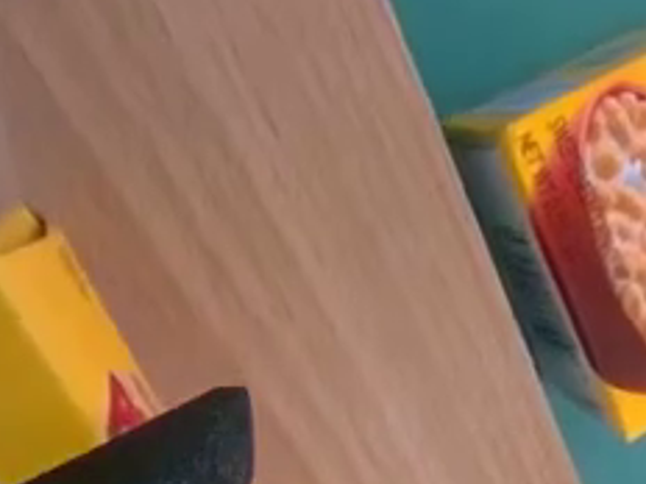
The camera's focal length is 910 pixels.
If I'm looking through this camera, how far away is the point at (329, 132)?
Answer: 0.157 m
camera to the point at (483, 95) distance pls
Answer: 0.196 m
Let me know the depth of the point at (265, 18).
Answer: 0.154 m
